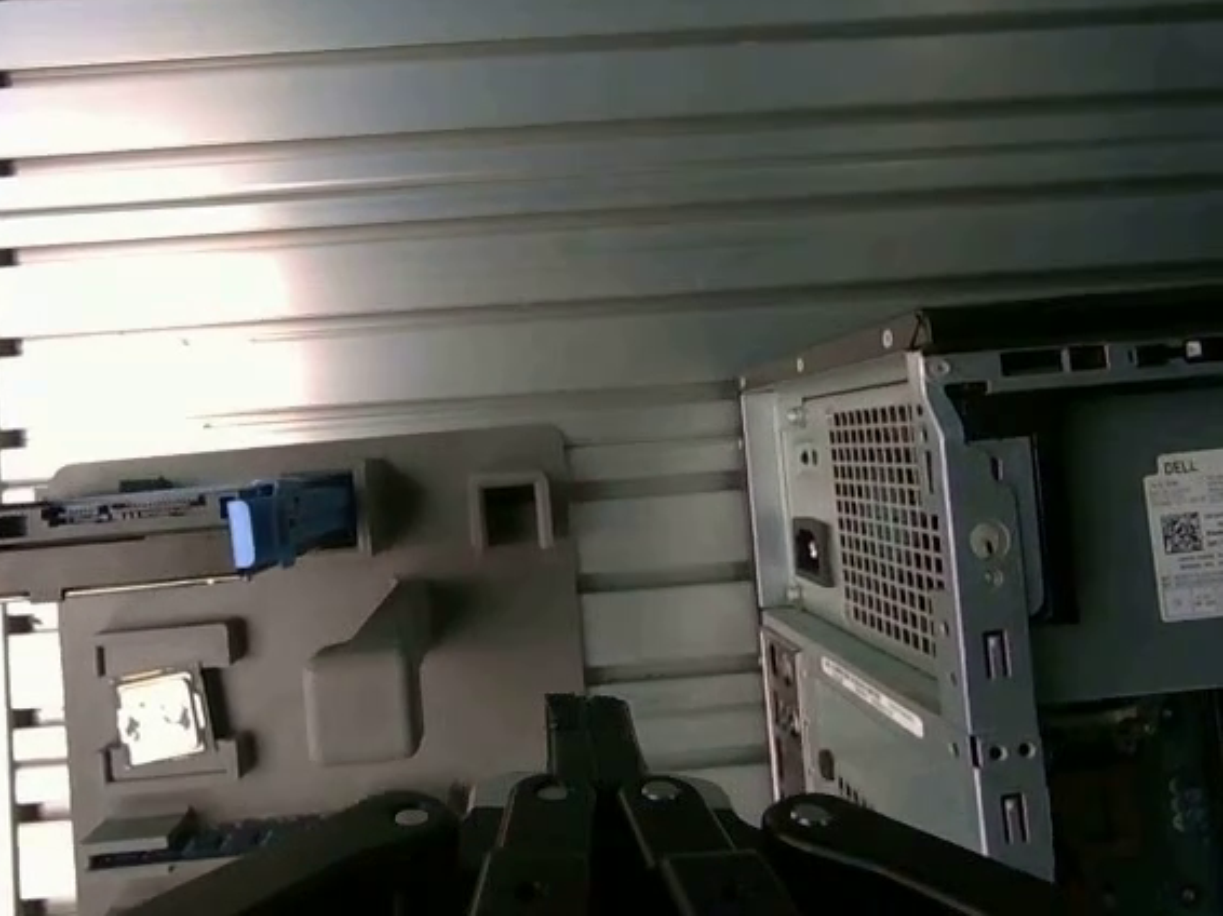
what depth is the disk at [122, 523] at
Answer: Around 21.4 cm.
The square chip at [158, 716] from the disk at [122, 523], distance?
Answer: Somewhere around 16.7 cm.
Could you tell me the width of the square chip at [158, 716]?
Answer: roughly 3.4 cm
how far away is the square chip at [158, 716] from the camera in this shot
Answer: 34.3 cm or so.
